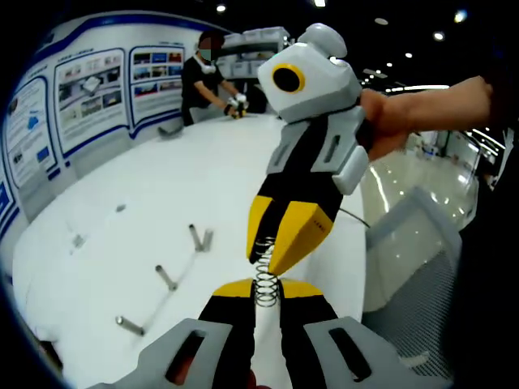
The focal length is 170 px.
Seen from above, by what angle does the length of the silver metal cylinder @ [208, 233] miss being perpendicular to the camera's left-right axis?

2°

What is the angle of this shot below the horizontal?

34°

